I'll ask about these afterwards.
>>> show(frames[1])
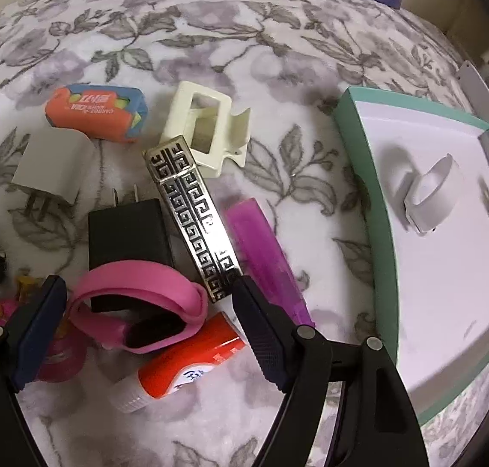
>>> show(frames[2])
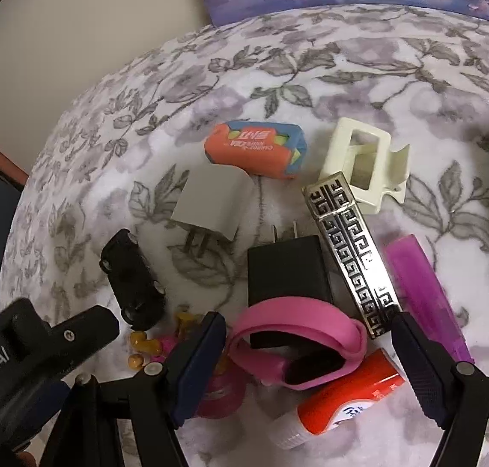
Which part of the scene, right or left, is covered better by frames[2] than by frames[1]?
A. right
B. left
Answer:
B
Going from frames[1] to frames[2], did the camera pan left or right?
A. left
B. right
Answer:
A
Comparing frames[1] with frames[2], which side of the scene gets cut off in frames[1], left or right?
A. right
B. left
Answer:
B
